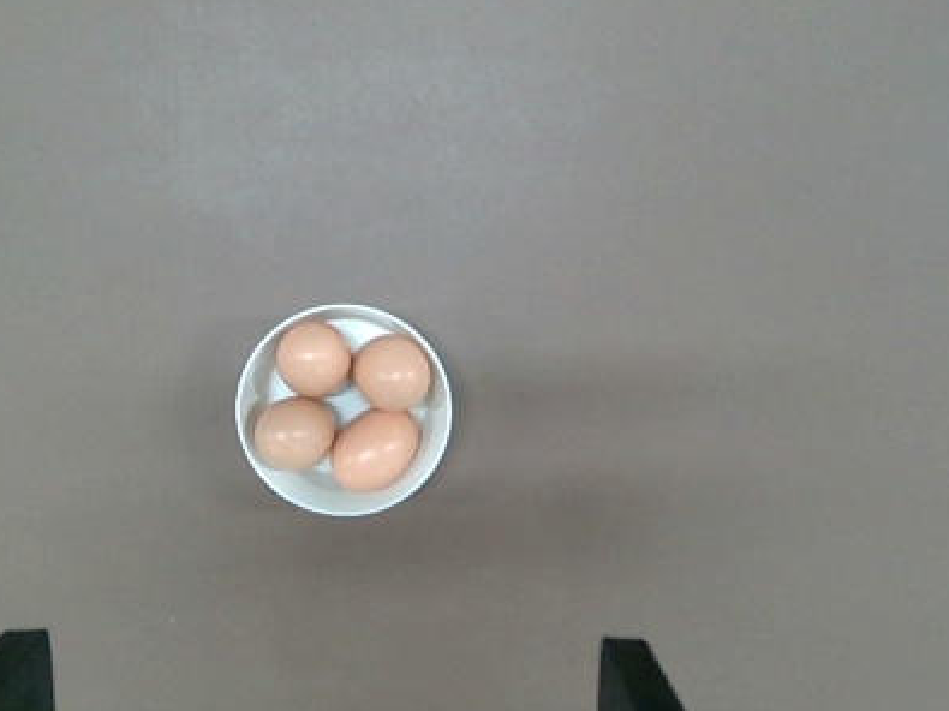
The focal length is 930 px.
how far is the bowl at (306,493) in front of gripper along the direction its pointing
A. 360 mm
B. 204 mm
A.
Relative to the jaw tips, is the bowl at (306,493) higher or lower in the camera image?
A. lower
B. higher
B.
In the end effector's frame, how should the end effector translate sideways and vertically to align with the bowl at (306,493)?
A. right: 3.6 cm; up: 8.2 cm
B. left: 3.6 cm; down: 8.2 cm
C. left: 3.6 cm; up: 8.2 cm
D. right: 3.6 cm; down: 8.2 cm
B.
